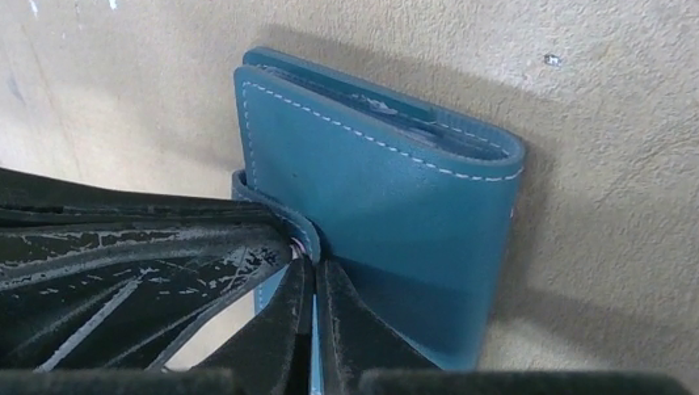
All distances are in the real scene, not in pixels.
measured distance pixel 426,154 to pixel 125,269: 2.8 inches
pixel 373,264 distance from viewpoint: 5.4 inches
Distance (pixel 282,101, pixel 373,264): 1.7 inches
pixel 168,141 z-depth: 8.3 inches
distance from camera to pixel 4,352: 4.9 inches
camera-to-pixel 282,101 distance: 5.2 inches
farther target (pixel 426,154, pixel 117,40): Pixel 117,40
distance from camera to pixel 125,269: 4.9 inches
